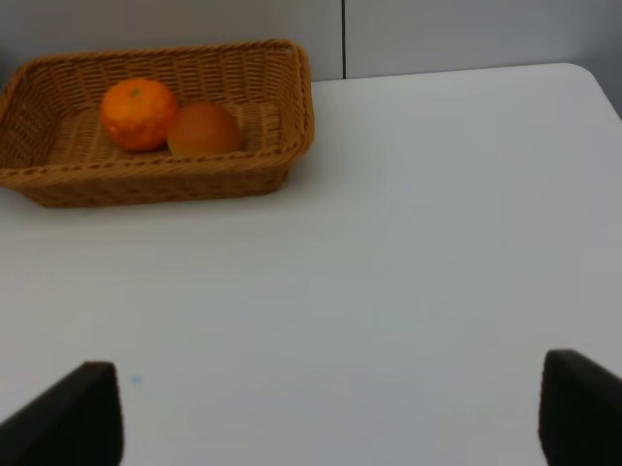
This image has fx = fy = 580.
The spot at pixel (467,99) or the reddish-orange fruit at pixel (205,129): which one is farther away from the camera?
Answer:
The spot at pixel (467,99)
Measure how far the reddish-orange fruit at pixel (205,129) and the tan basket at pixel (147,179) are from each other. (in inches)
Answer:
2.8 in
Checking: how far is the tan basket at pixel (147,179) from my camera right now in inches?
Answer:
19.9 in
